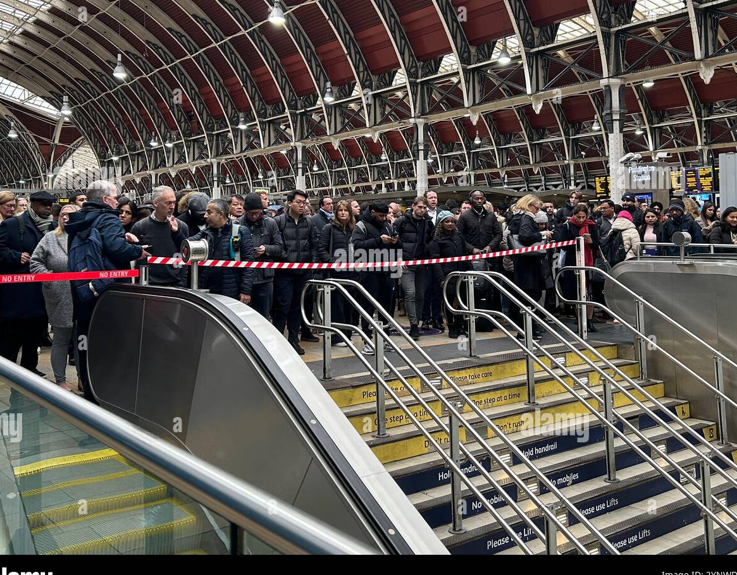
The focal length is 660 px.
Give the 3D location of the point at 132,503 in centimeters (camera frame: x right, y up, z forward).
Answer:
(-57, -52, 160)

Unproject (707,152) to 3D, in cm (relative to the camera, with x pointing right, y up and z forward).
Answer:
(1519, 605, 2979)

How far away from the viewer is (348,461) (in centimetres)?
340

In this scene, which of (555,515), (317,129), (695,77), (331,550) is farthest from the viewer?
(317,129)

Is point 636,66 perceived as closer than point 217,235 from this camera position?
No

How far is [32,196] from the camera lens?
558cm

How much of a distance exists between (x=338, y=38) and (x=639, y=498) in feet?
69.6

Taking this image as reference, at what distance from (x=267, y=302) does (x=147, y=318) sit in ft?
5.64

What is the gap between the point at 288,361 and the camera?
3.94 meters

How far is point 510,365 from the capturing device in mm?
7087

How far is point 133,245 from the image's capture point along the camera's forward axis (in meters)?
5.44

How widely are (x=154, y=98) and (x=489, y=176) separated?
19.5 metres

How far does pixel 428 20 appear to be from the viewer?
21465 millimetres

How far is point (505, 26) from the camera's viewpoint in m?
19.9

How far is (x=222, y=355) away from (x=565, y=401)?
4.01 metres

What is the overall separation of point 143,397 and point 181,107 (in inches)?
1283

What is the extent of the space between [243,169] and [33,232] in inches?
1613

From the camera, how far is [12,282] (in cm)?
543

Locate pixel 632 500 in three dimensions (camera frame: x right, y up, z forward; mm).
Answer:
(2408, -1939, 6039)

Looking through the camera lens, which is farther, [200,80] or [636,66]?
[200,80]

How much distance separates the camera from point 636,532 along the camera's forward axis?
5.64 meters

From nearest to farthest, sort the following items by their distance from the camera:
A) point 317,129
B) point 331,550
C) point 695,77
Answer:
point 331,550 → point 695,77 → point 317,129

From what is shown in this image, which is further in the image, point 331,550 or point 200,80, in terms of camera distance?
point 200,80
